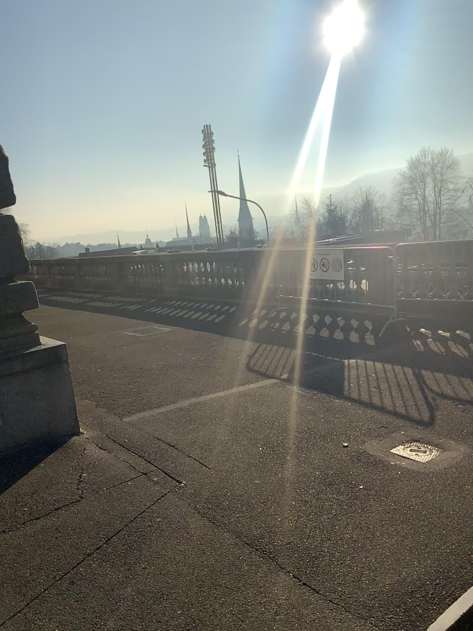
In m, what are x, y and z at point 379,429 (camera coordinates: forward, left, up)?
(3.71, -1.03, -0.86)

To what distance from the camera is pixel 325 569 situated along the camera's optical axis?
226 cm

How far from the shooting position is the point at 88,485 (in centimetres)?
317

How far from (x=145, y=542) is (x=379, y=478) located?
4.47ft

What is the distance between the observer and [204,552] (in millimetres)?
2441

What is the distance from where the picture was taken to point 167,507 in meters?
2.87

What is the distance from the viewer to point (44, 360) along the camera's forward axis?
12.8 ft

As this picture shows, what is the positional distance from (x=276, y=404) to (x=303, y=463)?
1.15 metres

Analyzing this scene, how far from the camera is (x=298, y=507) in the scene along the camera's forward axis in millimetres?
2768

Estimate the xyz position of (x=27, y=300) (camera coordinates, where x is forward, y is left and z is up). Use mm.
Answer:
(3887, 1555, 59)

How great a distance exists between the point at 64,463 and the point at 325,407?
209 centimetres

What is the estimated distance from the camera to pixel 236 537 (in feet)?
8.34

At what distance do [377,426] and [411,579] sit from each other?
166cm

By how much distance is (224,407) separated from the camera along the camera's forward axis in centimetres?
442

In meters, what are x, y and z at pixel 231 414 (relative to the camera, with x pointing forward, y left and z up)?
(4.22, 0.03, -0.85)

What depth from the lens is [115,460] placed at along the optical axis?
11.4 ft

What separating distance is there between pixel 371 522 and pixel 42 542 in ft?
5.41
